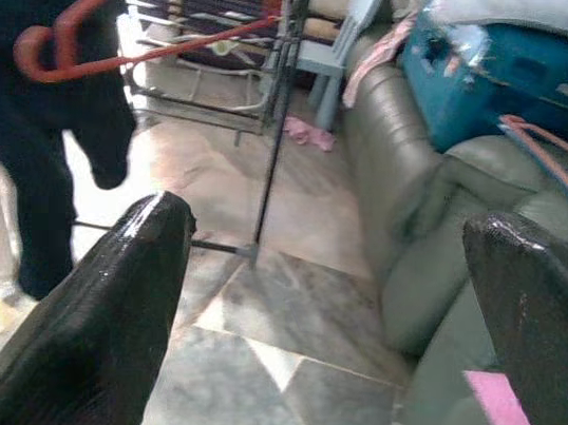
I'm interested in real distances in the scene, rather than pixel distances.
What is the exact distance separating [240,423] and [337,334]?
0.312 m

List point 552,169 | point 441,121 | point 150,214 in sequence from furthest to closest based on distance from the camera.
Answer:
point 441,121 → point 552,169 → point 150,214

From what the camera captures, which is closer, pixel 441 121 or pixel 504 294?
pixel 504 294

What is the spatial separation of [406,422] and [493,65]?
2.362 feet

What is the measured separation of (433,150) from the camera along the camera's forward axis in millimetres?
905

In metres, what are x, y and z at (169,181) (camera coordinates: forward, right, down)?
(1.325, -0.357, -0.095)

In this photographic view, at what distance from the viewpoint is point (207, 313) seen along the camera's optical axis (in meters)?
0.986

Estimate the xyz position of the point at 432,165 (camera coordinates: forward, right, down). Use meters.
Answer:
(0.852, 0.298, -0.095)

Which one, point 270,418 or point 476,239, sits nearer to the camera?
point 476,239

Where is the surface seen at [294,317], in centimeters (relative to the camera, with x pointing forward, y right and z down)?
(102.6, 2.4, 25.4)

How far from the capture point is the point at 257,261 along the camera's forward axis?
1145 mm

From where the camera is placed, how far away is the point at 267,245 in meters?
1.199

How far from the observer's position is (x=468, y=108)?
821 millimetres

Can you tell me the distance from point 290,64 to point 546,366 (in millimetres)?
951

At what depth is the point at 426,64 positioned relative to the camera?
3.529 ft

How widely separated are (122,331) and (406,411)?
36.54 inches

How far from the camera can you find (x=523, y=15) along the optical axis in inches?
29.43

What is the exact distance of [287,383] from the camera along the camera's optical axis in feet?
2.939

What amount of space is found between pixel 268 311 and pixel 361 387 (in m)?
0.270

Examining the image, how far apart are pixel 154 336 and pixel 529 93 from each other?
0.867 meters

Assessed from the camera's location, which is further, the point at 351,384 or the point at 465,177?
the point at 351,384

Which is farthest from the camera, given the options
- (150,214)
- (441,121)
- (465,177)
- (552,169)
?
(441,121)

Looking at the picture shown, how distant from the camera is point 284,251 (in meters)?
1.194
